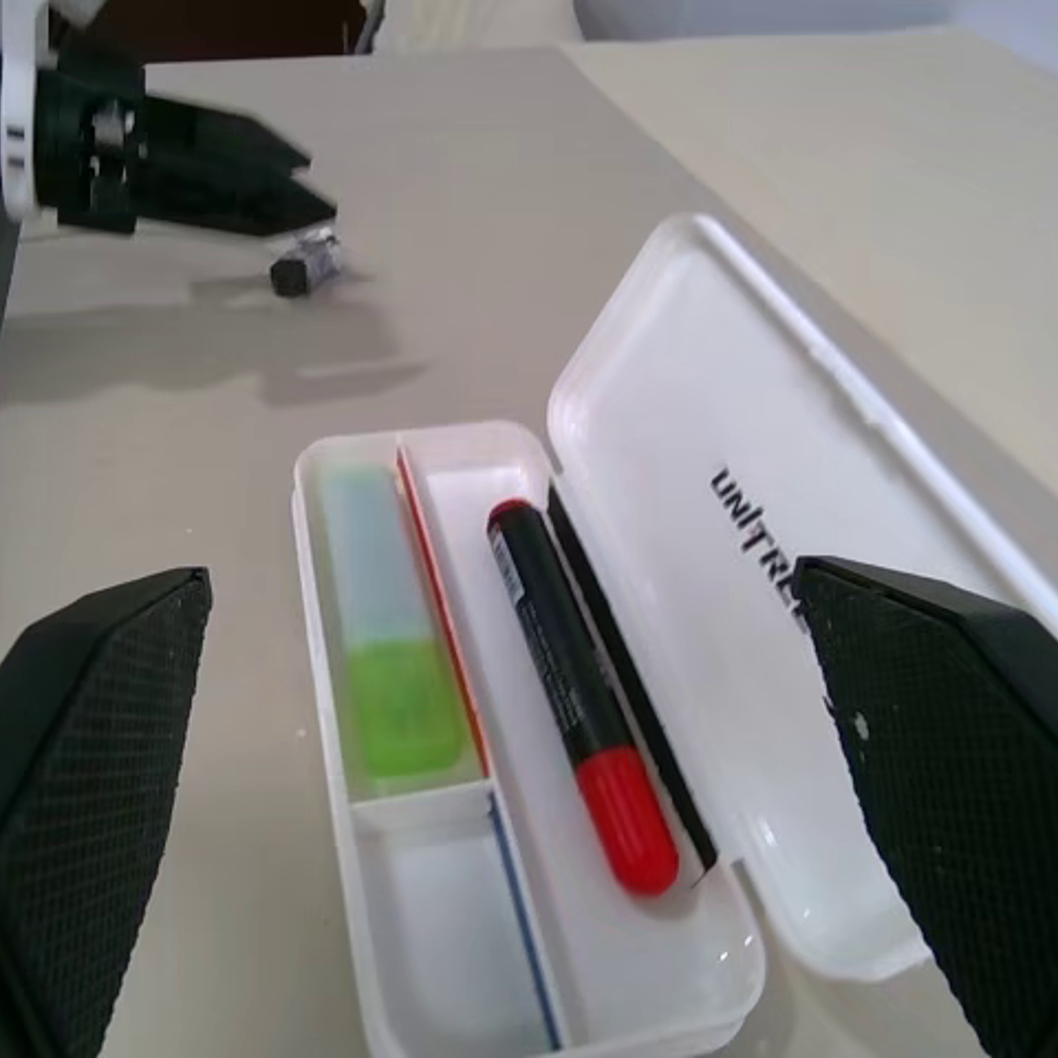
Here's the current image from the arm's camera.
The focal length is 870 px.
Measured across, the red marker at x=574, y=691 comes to 1.6 cm.
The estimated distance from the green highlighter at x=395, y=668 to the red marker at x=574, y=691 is 4.9 cm.
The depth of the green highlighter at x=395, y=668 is 23.9 cm.
